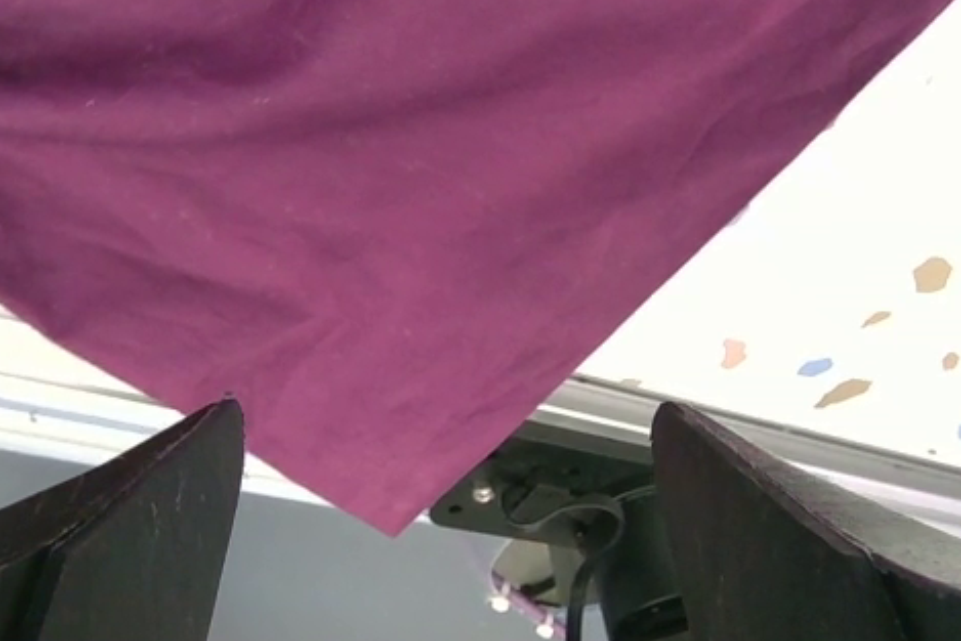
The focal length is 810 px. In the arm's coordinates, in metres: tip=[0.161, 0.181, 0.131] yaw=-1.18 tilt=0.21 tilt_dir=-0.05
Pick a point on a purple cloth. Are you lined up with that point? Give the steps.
Purple cloth: pixel (326, 125)
Going straight down, the gripper lands at: (414, 131)
Error right in the image ~ -0.026 m
Error up in the image ~ 0.003 m
Image right, in the arm's axes = (cos(yaw), sin(yaw)) = (cos(-1.18), sin(-1.18)) = (0.381, -0.925)
Image up, in the arm's axes = (-sin(yaw), cos(yaw)) = (0.925, 0.381)
Move = error right * image right + error up * image up = -0.026 * (0.381, -0.925) + 0.003 * (0.925, 0.381) = (-0.007, 0.025) m
Target = tip + move = (0.161, 0.181) + (-0.007, 0.025) = (0.154, 0.206) m
Distance to move = sqrt((-0.007)**2 + 0.025**2) = 0.026 m
Lined up (within 0.02 m)? 0.026 >= 0.02, so no
